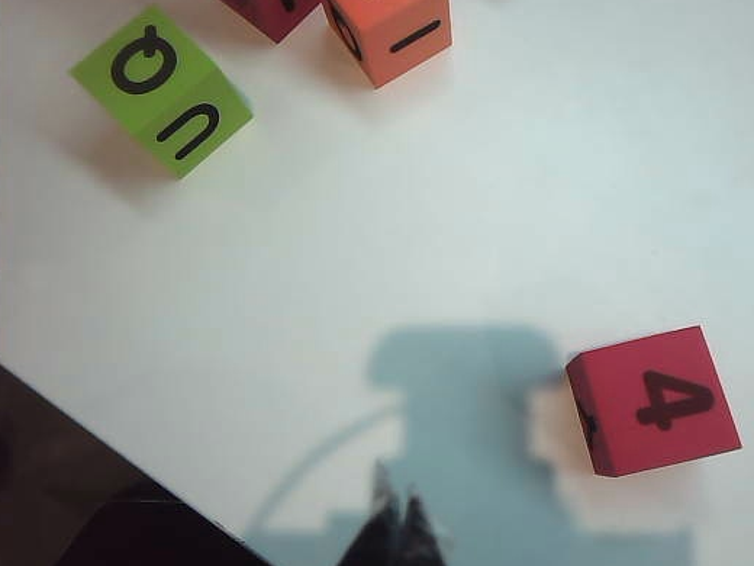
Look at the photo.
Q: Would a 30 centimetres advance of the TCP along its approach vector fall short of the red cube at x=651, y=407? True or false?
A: False.
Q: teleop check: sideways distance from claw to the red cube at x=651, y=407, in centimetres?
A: Right by 8.1 centimetres.
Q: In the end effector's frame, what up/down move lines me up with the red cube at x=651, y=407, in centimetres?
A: Down by 10.6 centimetres.
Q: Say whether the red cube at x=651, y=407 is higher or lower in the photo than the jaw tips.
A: Higher.
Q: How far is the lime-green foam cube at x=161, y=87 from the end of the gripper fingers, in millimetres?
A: 275 millimetres.
